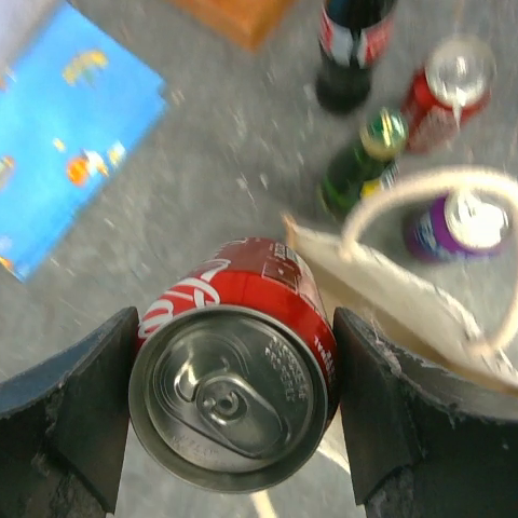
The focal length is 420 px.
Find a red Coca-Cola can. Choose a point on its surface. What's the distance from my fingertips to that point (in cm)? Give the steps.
Where the fingertips would meet: at (236, 312), depth ≈ 14.9 cm
Red Coca-Cola can: at (450, 89), depth ≈ 33.7 cm
Ahead = object depth - fingertip depth = 33.7 - 14.9 = 18.8 cm
Right of the fingertips ≈ 17.0 cm
Down from the fingertips ≈ -15.6 cm
Distance = sqrt(ahead^2 + right^2 + down^2) = sqrt(18.8^2 + 17.0^2 + (-15.6)^2) = 29.8 cm
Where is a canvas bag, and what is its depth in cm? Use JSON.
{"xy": [405, 308], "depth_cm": 36.5}
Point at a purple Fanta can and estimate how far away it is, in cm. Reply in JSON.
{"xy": [463, 226], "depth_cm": 32.7}
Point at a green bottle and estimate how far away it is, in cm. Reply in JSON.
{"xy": [362, 169], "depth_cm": 31.8}
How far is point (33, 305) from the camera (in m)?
0.486
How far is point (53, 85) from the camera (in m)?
0.497
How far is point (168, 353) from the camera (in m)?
0.110
